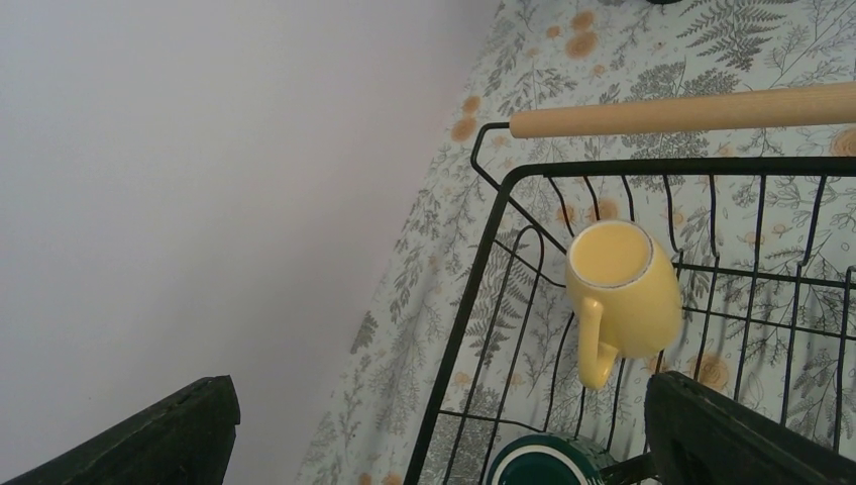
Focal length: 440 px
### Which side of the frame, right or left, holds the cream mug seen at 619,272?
Right.

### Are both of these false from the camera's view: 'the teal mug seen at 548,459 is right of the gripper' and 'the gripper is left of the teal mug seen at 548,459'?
No.

